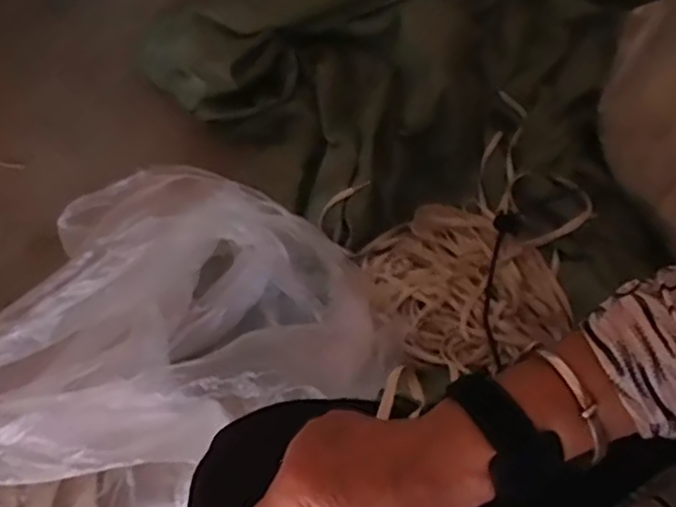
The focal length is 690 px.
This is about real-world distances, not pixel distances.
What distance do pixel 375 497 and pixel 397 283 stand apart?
0.51 metres

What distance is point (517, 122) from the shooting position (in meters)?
0.97

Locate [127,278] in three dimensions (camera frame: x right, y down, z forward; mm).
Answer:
(-196, 23, 643)

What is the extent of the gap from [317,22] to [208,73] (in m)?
0.18

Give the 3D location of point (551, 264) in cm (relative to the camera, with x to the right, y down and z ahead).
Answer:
(27.2, 1.4, 87.6)

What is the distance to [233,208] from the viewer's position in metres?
0.67

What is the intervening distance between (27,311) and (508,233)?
1.799 ft

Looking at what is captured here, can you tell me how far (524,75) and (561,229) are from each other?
10.39 inches

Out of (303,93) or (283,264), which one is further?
(303,93)

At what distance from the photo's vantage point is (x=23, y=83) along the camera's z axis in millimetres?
1120

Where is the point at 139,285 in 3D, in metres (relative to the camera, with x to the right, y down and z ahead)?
(-0.187, 0.030, 0.651)

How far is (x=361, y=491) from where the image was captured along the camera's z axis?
31.8cm

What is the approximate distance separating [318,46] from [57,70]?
1.504ft

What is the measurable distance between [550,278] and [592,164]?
17.3cm

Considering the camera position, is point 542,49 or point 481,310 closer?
point 481,310

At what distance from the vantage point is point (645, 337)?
1.063ft

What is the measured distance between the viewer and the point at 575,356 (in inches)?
13.25

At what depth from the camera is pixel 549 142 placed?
36.55 inches

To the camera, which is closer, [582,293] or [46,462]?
[46,462]

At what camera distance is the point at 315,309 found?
0.71 meters

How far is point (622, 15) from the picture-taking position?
1004 mm

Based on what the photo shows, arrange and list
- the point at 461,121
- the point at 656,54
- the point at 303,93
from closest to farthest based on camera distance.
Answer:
the point at 656,54, the point at 461,121, the point at 303,93

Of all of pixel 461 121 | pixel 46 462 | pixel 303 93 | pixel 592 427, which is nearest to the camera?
pixel 592 427
